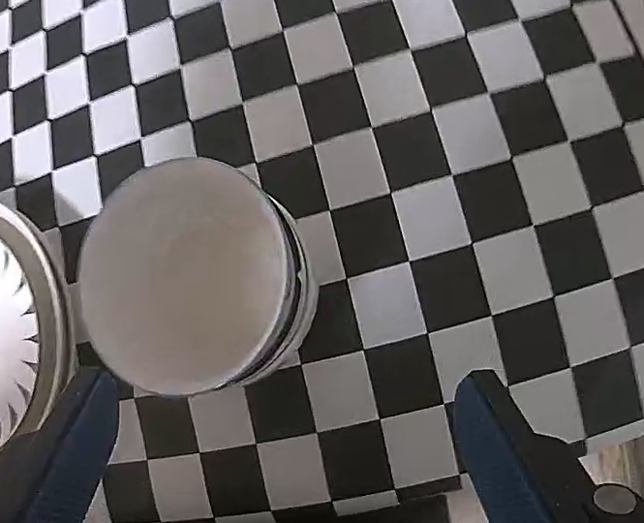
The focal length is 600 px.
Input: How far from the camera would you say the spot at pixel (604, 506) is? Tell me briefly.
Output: 7.6 cm or so.
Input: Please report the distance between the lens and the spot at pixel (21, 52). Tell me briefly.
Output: Around 40.5 cm.
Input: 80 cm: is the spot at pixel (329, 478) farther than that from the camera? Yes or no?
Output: no
